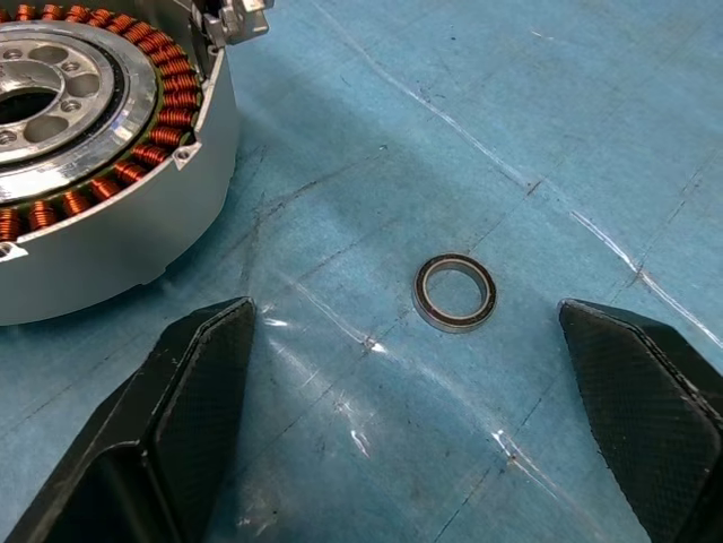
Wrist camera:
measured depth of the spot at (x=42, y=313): 8.5 centimetres.
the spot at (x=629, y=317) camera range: 8.3 centimetres.
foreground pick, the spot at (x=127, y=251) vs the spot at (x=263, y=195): The spot at (x=127, y=251).
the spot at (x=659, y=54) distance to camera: 16.7 centimetres.
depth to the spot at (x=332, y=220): 11.8 centimetres.
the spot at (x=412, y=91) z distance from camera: 14.7 centimetres.
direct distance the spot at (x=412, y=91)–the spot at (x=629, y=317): 9.9 centimetres.
